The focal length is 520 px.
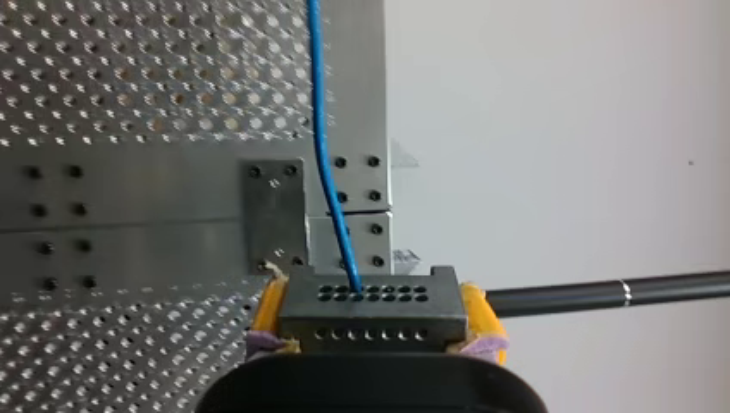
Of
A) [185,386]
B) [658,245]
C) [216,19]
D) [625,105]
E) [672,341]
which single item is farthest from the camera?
[672,341]

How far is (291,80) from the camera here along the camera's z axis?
16.97 inches

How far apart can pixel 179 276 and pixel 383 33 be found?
0.267 meters

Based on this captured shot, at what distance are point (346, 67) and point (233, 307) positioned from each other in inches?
8.94

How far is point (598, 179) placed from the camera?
49.5 centimetres

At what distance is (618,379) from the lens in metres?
0.552

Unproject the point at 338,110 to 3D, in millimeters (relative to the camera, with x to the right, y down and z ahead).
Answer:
(-24, -94, 441)

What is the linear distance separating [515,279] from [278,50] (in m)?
0.303

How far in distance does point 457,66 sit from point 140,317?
0.348m

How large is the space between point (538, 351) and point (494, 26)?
319 millimetres

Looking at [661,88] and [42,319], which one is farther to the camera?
[661,88]

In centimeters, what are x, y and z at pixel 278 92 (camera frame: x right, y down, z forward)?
(-7.4, -10.7, 43.1)

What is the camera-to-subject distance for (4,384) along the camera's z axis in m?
0.430

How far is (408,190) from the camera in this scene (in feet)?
1.551

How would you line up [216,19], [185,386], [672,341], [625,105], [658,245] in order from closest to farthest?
[216,19] < [185,386] < [625,105] < [658,245] < [672,341]

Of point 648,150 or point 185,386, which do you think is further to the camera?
point 648,150

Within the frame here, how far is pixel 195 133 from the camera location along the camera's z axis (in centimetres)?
42.5

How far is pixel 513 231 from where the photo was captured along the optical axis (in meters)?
0.490

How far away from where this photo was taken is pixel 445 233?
0.482 m

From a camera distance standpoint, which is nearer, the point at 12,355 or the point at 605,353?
the point at 12,355

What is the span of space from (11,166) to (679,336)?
652 millimetres

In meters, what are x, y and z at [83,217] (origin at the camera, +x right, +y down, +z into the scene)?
(-0.229, -0.003, 0.420)

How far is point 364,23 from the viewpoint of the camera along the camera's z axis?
43.4 cm
